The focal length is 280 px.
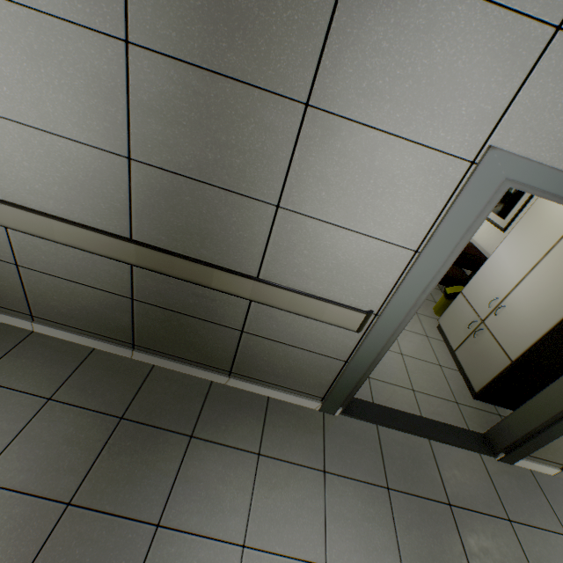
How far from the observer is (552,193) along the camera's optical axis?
1321 millimetres

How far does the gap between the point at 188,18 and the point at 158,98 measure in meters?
0.34

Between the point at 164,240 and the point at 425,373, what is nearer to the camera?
the point at 164,240

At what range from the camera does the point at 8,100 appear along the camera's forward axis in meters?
1.39

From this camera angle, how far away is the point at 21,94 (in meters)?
1.37

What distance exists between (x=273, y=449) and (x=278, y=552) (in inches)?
22.1

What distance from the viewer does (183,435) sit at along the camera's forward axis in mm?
1990

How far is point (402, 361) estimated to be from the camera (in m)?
3.28

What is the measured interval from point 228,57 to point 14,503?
8.08 feet

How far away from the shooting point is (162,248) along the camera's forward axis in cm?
176

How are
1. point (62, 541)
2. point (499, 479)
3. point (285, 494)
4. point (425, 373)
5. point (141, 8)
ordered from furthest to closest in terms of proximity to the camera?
point (425, 373) → point (499, 479) → point (285, 494) → point (62, 541) → point (141, 8)

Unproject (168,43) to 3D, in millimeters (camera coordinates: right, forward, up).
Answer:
(-480, 1196, 1011)

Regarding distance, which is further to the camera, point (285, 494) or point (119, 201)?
point (285, 494)

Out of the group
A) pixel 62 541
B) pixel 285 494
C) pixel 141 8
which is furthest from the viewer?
pixel 285 494

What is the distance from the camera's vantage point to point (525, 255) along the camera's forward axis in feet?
9.64

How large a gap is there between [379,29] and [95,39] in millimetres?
1194

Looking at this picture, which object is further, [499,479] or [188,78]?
[499,479]

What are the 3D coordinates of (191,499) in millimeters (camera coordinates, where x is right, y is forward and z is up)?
(-551, 1721, -1331)

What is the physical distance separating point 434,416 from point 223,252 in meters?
2.60

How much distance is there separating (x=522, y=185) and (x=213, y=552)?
2.49m

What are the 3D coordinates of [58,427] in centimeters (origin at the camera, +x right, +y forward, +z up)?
(-145, 182, -94)

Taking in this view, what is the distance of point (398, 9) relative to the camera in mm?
1062

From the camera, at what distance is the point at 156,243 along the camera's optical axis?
1.74 metres
